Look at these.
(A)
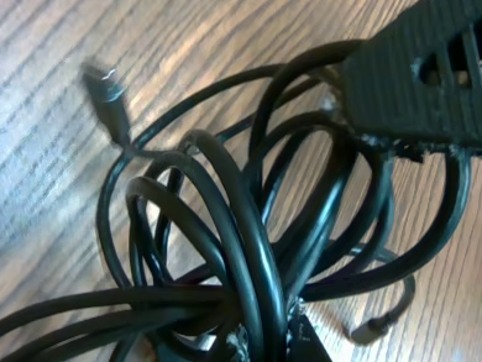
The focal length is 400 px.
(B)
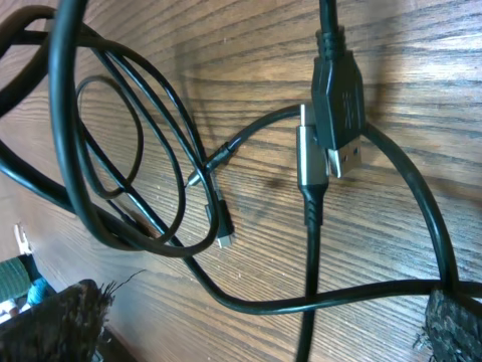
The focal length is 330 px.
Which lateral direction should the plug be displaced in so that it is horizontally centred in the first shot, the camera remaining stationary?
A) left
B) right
B)
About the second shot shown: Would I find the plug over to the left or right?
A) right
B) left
A)
